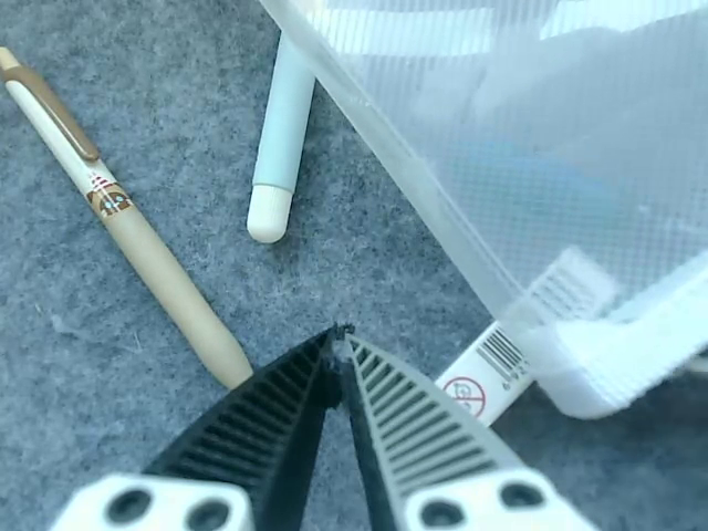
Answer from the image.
In the comparison between the white stick and the label, the closer to the camera is the label.
Measured across, the white stick comes to 1.2 centimetres.
Going straight from the pouch at (498, 143) to the label at (498, 365) covers 5.7 centimetres.
